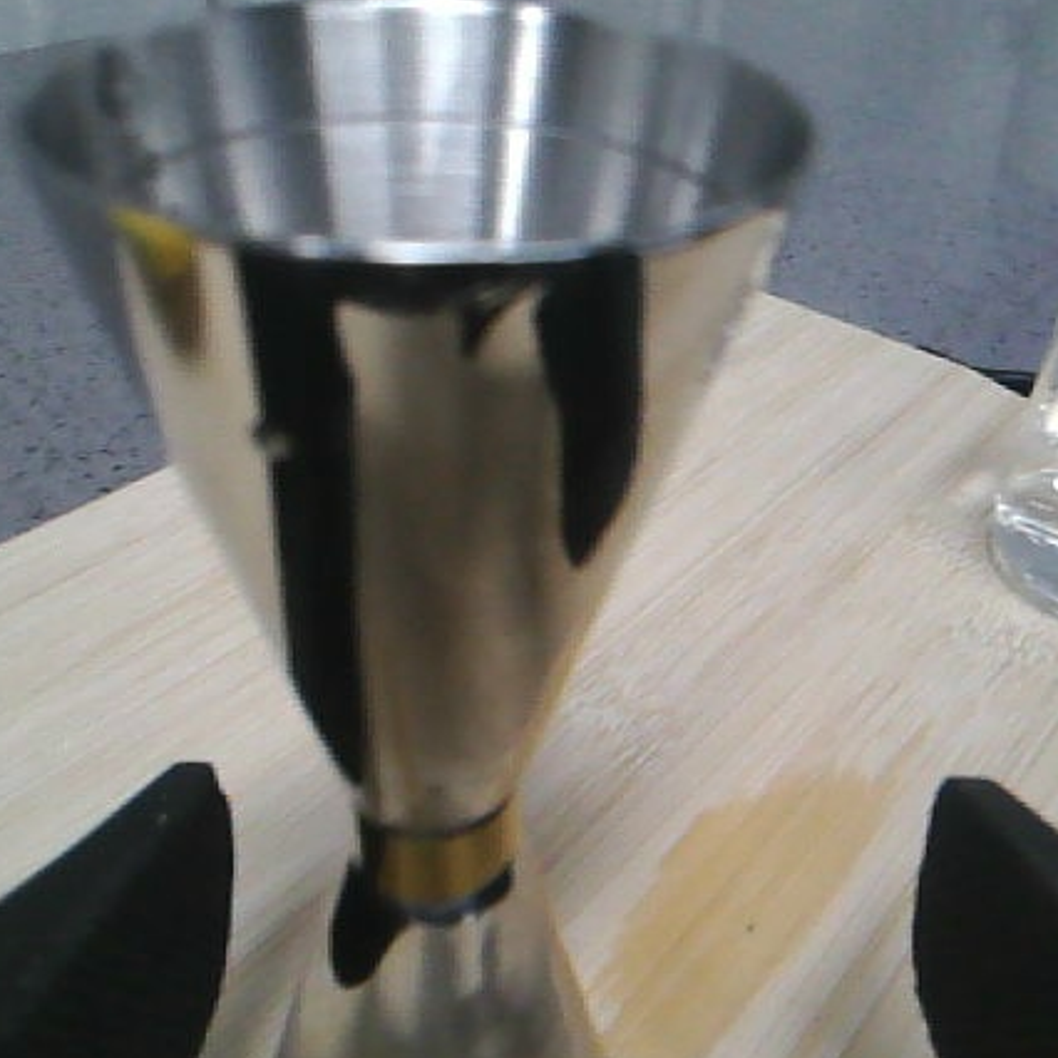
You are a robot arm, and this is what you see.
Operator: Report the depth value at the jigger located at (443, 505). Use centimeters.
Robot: 6.8 cm
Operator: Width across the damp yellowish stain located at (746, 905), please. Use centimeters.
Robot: 2.1 cm
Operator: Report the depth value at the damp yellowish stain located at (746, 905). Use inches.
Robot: 6.5 in
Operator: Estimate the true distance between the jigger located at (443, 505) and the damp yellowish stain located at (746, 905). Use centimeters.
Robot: 11.4 cm
